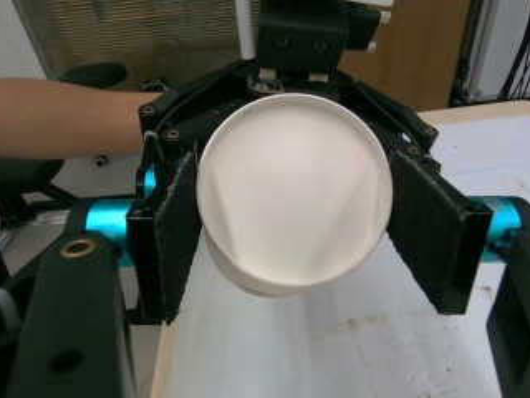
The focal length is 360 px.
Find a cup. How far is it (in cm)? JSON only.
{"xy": [295, 191], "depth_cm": 10.0}
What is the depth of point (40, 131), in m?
0.324
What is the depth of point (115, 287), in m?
0.061
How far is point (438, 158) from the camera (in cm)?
46.7
